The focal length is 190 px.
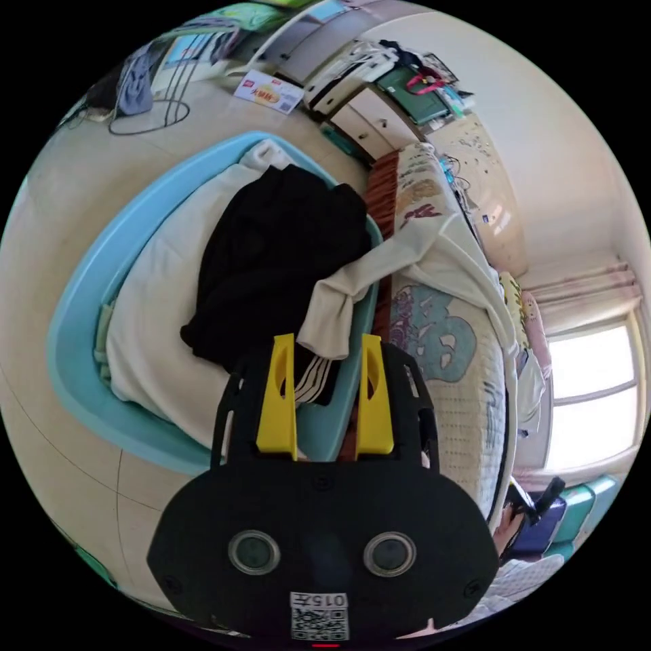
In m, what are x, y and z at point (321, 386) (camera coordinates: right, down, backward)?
(-0.010, 0.082, -0.275)

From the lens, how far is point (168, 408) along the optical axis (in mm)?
167

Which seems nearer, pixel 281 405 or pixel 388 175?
pixel 281 405

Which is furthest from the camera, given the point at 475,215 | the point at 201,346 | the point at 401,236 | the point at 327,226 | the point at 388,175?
the point at 475,215

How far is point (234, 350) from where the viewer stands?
0.204 metres

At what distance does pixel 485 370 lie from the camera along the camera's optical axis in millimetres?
155

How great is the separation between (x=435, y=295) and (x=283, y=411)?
236mm

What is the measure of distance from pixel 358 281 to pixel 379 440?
0.738 ft

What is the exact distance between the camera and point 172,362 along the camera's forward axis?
18.8 cm

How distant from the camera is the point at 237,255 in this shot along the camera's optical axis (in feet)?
0.715

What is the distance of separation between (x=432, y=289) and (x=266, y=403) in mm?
247

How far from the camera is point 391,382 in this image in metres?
0.085

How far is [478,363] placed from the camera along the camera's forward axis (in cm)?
16.1

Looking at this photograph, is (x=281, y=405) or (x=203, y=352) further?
(x=203, y=352)

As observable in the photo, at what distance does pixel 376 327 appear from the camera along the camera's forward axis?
290mm

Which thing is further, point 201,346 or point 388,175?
point 388,175

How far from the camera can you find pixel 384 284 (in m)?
0.309

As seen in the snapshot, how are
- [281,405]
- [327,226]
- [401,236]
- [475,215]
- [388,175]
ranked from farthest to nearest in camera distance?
[475,215], [388,175], [327,226], [401,236], [281,405]

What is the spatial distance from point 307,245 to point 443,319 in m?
0.212

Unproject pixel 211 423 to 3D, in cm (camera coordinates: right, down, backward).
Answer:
(-14.8, 11.6, -19.6)

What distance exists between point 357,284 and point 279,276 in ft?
0.351

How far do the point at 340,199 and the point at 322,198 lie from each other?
4.6cm

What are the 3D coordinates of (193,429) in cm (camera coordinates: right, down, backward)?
(-16.2, 11.8, -17.6)
